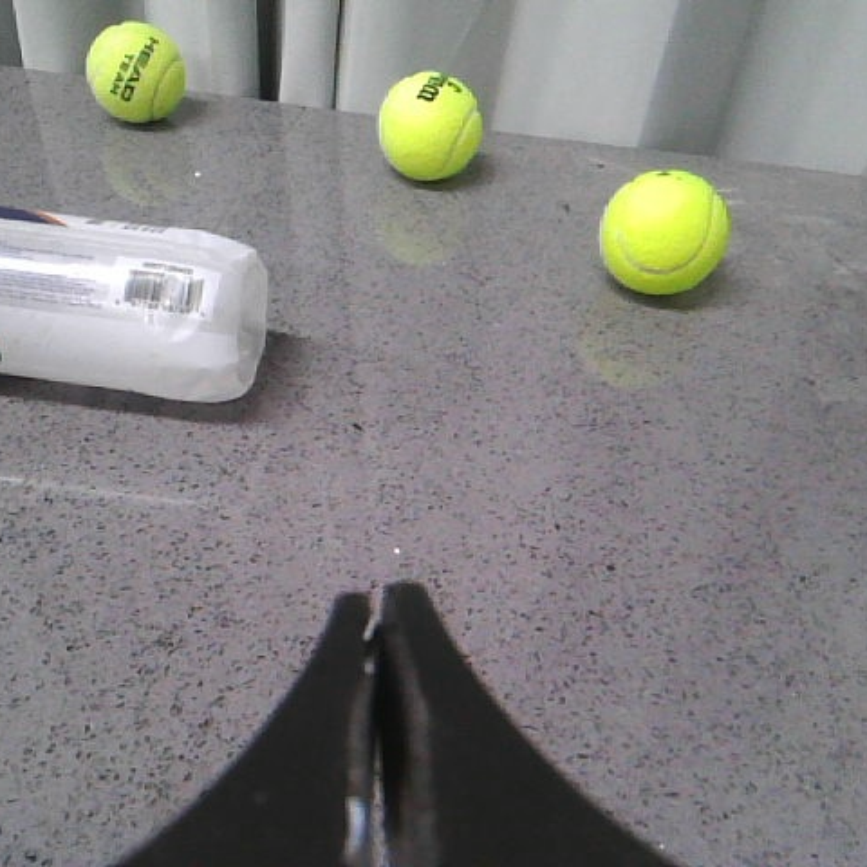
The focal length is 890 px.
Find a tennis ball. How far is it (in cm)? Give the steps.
Position in the image: (663, 233)
Endpoints: (600, 232), (728, 232)
Span in the image = 728 - 600 = 128 px
True span: about 6.6 cm
Distance = focal length * true span / span in the image = 890 * 6.6 / 128 = 45.9 cm
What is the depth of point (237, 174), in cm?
59.3
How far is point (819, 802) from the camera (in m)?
0.275
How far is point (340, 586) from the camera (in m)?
0.329
